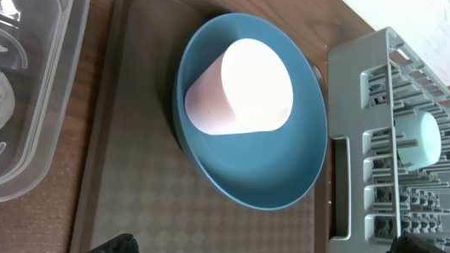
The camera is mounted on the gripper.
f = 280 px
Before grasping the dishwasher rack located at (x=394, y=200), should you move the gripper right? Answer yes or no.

Yes.

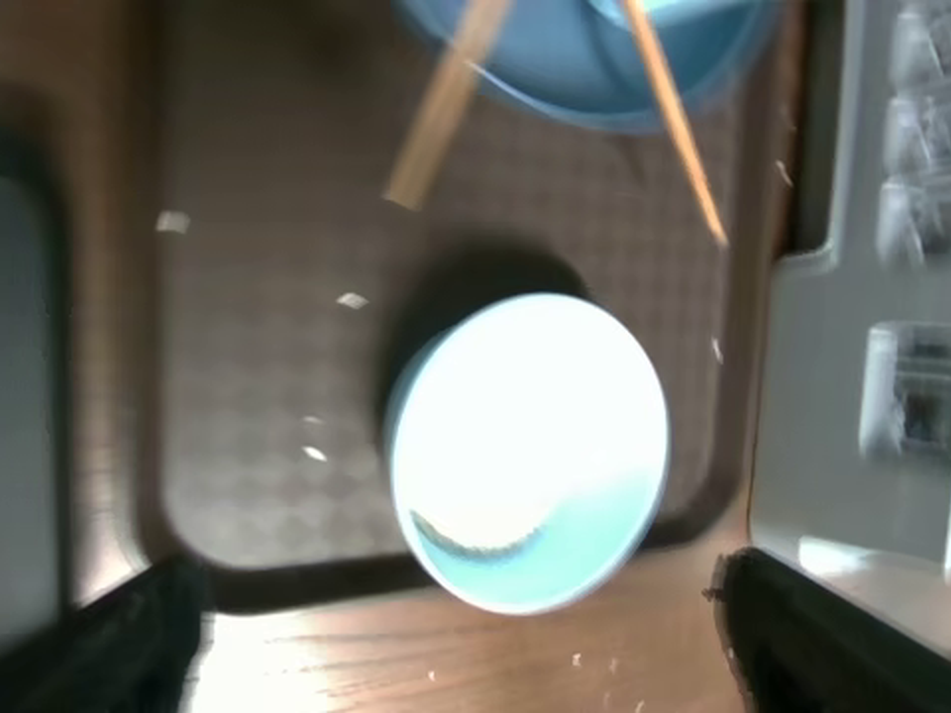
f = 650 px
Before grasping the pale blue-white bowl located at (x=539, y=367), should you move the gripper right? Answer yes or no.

Yes.

